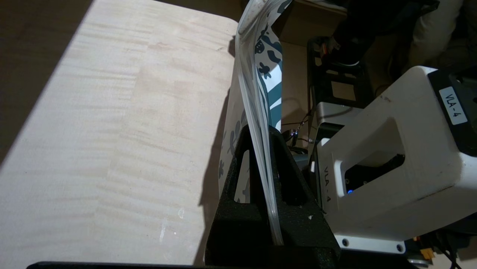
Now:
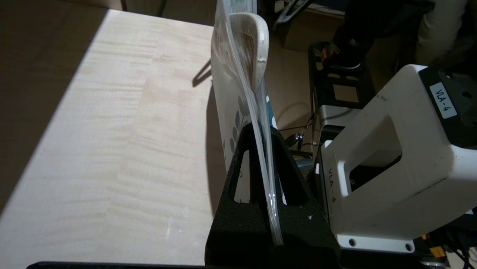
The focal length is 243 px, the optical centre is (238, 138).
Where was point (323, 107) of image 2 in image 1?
[321, 104]
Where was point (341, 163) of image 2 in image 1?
[338, 162]
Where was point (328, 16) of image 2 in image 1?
[326, 11]
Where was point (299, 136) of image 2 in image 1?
[294, 133]
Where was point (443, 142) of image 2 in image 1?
[451, 149]
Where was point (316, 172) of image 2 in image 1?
[312, 170]
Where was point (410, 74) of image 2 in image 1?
[419, 76]
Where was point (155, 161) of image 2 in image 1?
[149, 157]
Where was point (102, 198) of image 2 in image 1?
[91, 196]
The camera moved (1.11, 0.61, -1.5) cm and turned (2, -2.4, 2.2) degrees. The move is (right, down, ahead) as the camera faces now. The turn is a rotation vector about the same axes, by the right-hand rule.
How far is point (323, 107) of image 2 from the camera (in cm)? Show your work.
In image 1: (321, 104)
Lens distortion: small
With the camera's turn undone = (321, 104) rotated by (-2, 2.4, -2.2) degrees = (331, 109)
Parallax in x = 331 - 323 = 8 px, too small to triangulate
Estimated depth ≈ 52.5 cm
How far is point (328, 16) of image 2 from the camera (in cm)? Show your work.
In image 1: (326, 11)
Lens distortion: small
With the camera's turn undone = (326, 11) rotated by (-2, 2.4, -2.2) degrees = (331, 16)
Parallax in x = 331 - 328 = 3 px, too small to triangulate
Estimated depth ≈ 137.7 cm
